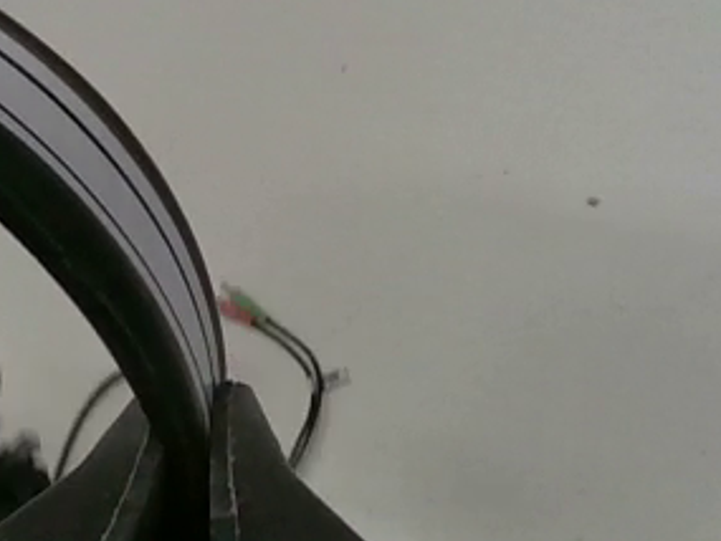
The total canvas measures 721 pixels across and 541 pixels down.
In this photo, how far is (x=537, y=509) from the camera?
1.610 ft

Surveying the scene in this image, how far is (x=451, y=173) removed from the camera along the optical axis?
603 mm

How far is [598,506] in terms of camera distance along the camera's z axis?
47.9cm

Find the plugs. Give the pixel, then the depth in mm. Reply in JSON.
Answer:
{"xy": [261, 317], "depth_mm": 609}

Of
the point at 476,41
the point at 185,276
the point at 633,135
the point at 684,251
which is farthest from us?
the point at 476,41

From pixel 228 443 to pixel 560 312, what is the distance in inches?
17.24

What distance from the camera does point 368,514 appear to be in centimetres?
52.4

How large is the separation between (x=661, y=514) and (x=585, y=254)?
143 mm

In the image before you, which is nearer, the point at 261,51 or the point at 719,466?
the point at 719,466

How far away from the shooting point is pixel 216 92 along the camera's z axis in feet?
2.37

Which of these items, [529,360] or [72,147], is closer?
[72,147]

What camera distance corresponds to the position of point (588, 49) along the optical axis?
0.60 meters

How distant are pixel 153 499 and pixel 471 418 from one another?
44.1 cm

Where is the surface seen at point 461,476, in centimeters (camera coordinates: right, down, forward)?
(5.1, 10.5, 51.3)

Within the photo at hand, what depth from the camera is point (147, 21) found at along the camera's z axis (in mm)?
796

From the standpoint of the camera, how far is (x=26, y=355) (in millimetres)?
685

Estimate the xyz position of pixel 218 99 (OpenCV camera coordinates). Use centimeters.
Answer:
(-10.4, -12.4, 71.8)

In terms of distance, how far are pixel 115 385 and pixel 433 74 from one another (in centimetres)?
28.7
